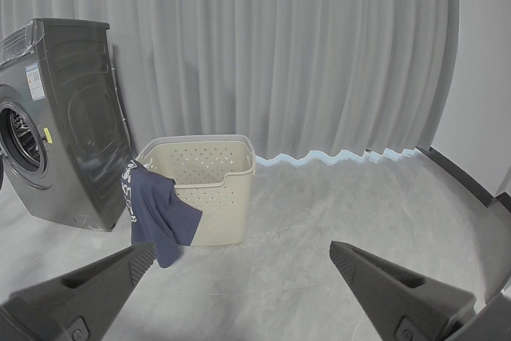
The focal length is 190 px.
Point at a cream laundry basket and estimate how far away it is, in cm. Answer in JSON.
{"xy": [212, 169], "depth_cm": 77.1}
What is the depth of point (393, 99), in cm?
97.8
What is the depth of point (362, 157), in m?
1.223
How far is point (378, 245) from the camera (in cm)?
60.7
